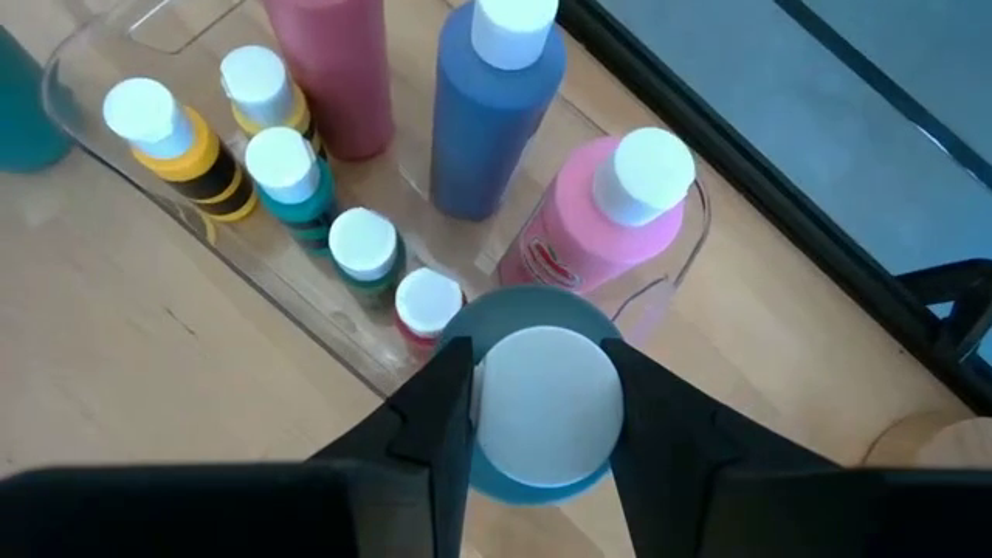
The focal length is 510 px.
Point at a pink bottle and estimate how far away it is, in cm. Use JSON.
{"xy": [605, 223], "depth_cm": 17.7}
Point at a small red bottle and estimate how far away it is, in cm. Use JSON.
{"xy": [428, 292], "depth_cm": 20.3}
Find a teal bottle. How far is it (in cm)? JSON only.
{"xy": [36, 144], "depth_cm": 27.2}
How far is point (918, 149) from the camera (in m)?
1.457
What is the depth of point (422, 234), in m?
0.314
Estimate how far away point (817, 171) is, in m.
1.391
